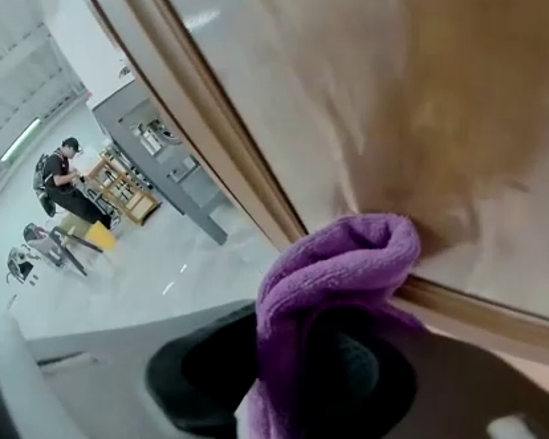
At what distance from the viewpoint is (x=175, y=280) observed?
99.6 cm

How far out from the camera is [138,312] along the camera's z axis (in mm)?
989

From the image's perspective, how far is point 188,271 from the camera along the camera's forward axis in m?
0.99

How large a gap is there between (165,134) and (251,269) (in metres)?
0.87

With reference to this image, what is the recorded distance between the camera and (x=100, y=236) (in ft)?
6.03

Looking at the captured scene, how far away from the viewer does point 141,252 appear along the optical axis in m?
1.42

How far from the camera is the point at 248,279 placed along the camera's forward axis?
77.7 centimetres

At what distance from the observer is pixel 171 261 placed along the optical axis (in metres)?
1.12

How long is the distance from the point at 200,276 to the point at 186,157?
0.55 meters

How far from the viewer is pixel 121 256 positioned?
160.0 centimetres

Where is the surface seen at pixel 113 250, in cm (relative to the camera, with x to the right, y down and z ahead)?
(-172.4, 35.6, 183.4)

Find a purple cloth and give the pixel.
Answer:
(337,276)

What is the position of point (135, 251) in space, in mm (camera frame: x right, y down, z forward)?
(-1149, 281, 1488)

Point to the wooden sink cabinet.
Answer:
[456, 64]
